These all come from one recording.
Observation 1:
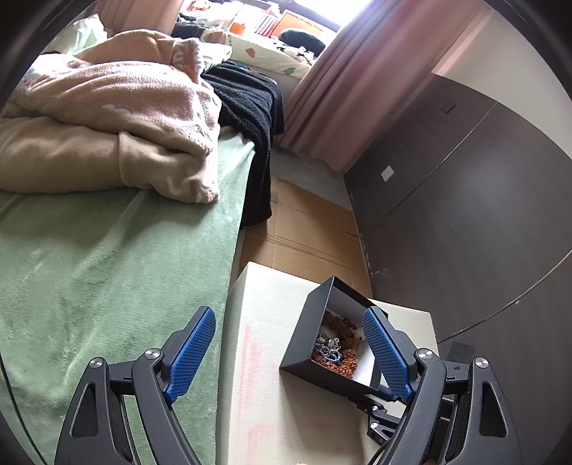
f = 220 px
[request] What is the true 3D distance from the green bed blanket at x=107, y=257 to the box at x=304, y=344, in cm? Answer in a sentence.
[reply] The vector from the green bed blanket at x=107, y=257 to the box at x=304, y=344 has a length of 23.4 centimeters.
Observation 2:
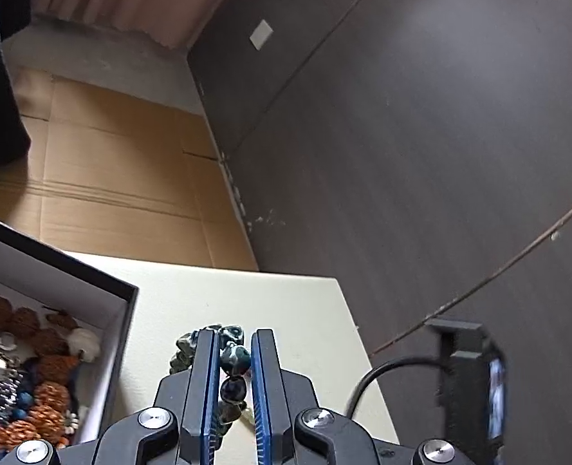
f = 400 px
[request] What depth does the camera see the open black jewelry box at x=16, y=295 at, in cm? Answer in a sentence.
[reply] The camera's distance to the open black jewelry box at x=16, y=295 comes out to 19.7 centimeters.
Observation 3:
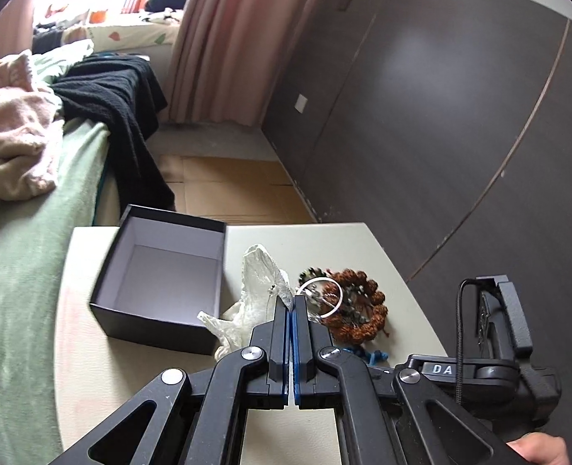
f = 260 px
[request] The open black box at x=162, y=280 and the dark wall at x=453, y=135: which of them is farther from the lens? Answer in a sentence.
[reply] When the open black box at x=162, y=280 and the dark wall at x=453, y=135 are compared by camera distance, the farther is the dark wall.
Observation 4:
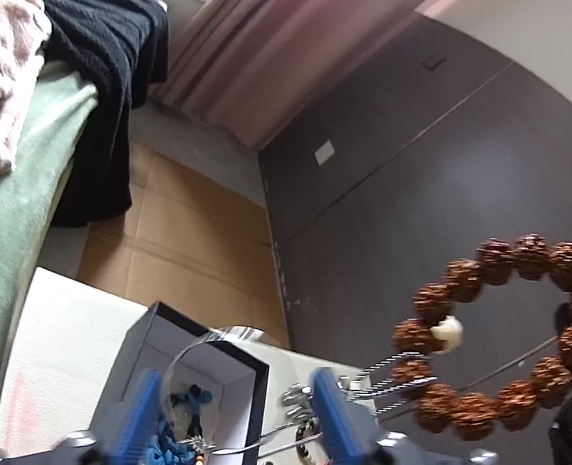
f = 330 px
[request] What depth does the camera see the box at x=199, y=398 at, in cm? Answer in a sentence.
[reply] The estimated depth of the box at x=199, y=398 from the camera is 23.6 centimeters.
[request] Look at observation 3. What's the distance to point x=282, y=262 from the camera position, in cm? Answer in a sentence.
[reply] Point x=282, y=262 lies at roughly 31.0 centimeters from the camera.
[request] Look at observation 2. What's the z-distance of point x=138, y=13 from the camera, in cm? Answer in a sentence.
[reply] The camera's distance to point x=138, y=13 comes out to 127.8 centimeters.
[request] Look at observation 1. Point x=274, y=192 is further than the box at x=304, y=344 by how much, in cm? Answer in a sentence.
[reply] Taking the box at x=304, y=344 as the reference, point x=274, y=192 is farther away by 94.4 centimeters.
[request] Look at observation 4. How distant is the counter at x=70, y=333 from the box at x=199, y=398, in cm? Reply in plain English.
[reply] Straight-line distance, the box at x=199, y=398 to the counter at x=70, y=333: 11.6 centimeters.
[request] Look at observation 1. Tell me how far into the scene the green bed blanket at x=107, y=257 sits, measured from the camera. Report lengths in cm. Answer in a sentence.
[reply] Seen from the camera, the green bed blanket at x=107, y=257 lies at a depth of 18.3 centimeters.
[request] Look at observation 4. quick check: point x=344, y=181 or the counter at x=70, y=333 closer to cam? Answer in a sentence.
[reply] In the comparison between point x=344, y=181 and the counter at x=70, y=333, the closer to the camera is the counter at x=70, y=333.
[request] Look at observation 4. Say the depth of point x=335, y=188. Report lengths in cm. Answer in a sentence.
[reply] Point x=335, y=188 has a depth from the camera of 121.8 centimeters.
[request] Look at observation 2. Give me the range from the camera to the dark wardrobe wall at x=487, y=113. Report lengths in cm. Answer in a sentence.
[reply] From where the picture was taken, the dark wardrobe wall at x=487, y=113 is about 65.2 centimeters away.
